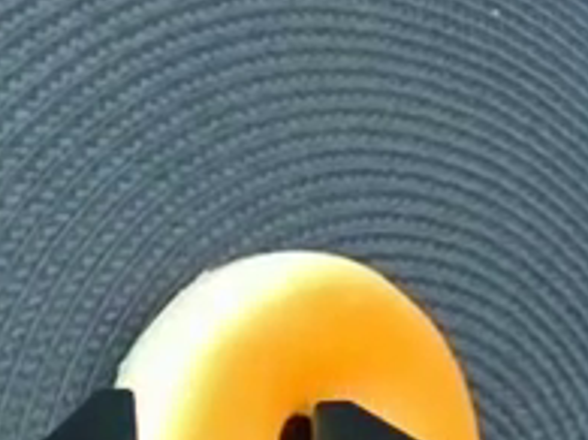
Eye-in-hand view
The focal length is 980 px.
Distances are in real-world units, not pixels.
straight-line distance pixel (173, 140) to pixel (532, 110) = 0.12 meters
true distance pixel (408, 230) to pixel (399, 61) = 0.05 meters
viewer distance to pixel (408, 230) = 0.26 meters
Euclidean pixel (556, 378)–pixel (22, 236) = 0.15 meters
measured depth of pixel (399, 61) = 0.27 meters
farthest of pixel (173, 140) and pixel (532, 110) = pixel (532, 110)
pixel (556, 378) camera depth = 0.28 meters
